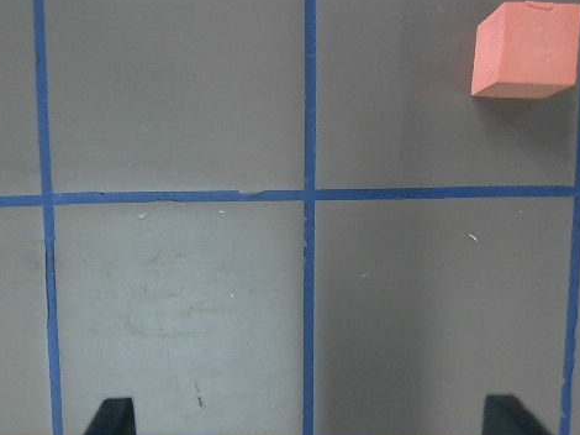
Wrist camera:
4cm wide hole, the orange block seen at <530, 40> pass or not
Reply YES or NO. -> NO
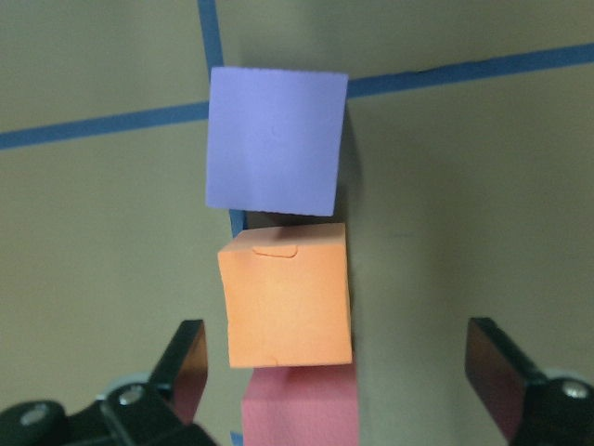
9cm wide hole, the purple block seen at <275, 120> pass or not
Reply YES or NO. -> YES
